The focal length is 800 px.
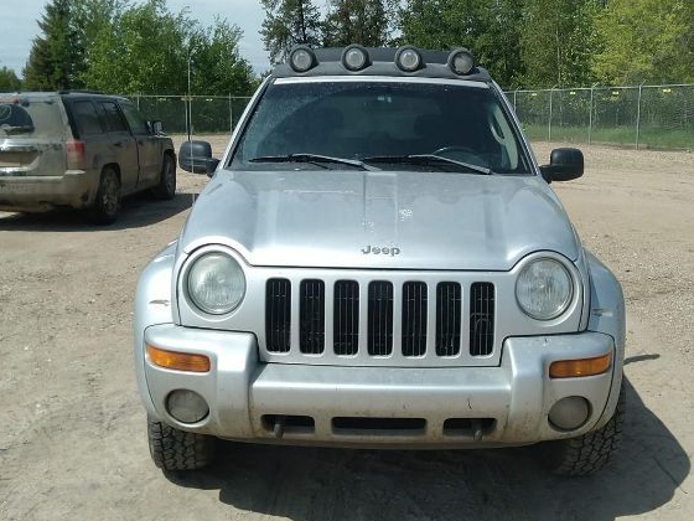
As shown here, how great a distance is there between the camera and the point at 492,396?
2947 mm

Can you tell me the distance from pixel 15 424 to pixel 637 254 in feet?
22.7

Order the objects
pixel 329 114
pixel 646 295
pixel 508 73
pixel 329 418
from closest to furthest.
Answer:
1. pixel 329 418
2. pixel 329 114
3. pixel 646 295
4. pixel 508 73

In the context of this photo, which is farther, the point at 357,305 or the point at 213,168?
the point at 213,168

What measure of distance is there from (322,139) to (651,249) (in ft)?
20.1

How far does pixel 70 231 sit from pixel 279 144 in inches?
284

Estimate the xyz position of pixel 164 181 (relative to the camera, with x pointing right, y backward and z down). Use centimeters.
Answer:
(-316, -1407, -137)

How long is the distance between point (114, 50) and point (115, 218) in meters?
39.4

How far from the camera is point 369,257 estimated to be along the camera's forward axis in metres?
3.08

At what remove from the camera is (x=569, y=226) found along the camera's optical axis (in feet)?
11.1

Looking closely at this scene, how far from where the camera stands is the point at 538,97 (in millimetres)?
35619

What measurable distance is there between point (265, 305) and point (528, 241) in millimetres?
1065

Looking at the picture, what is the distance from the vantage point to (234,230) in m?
3.25

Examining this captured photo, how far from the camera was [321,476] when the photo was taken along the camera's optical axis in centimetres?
381

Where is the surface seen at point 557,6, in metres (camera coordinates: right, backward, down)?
(12.50, -46.70, -15.10)

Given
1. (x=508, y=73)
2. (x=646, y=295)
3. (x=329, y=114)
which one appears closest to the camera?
(x=329, y=114)

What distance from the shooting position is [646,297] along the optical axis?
713 cm

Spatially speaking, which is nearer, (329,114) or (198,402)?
(198,402)

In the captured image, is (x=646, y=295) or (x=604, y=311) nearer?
(x=604, y=311)

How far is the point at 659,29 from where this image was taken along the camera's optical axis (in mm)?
31605

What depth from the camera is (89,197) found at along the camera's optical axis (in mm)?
10792

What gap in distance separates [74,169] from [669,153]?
69.5 feet

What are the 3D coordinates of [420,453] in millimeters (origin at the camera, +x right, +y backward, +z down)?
(371, -4027, 964)
